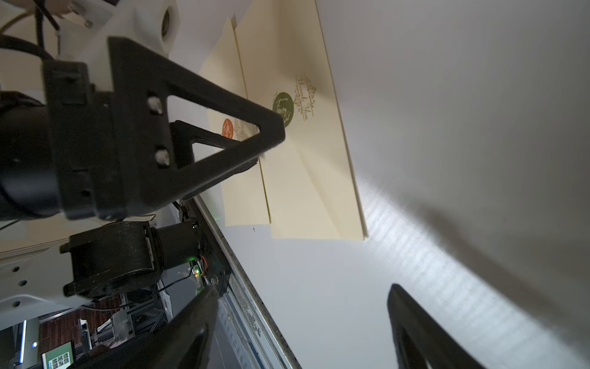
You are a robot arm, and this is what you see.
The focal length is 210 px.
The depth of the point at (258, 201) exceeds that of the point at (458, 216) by 5 inches.
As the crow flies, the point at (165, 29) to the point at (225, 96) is 3 inches.
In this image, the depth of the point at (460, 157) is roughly 4 inches.
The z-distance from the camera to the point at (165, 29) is 6 inches.
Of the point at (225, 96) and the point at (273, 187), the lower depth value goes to the point at (225, 96).
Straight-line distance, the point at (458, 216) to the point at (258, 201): 7 inches.
